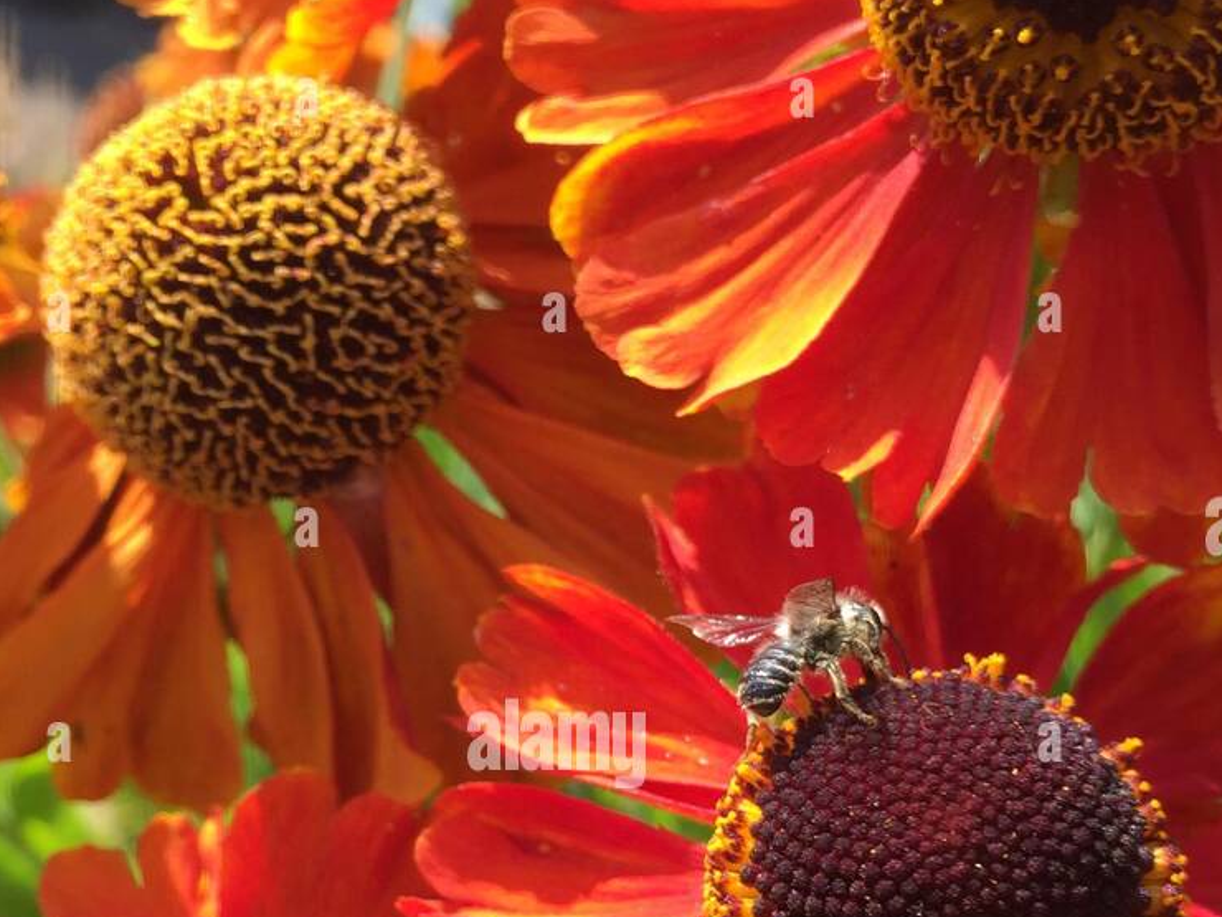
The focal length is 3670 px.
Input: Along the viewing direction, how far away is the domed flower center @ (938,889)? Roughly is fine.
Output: It's 6 inches away.
